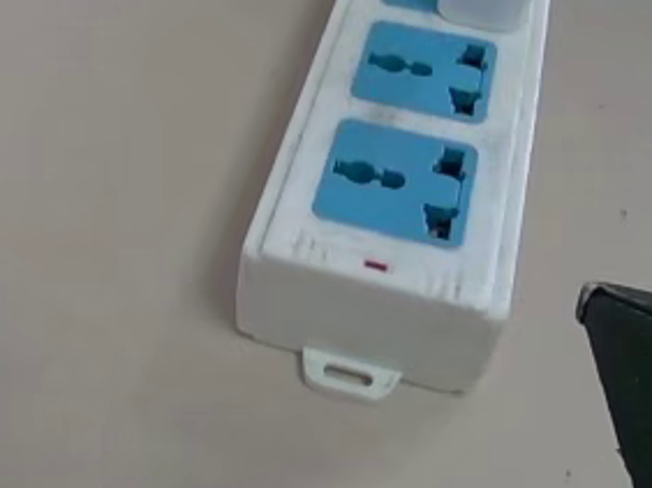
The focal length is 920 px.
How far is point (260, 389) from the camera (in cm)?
21.5
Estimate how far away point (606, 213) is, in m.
0.248
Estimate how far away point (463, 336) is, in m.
0.195
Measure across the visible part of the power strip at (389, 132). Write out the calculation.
True span: about 5.7 cm
Edges: (296, 109), (527, 167)
Span in pixels = sqrt((527 - 296)^2 + (167 - 109)^2) = 238 px
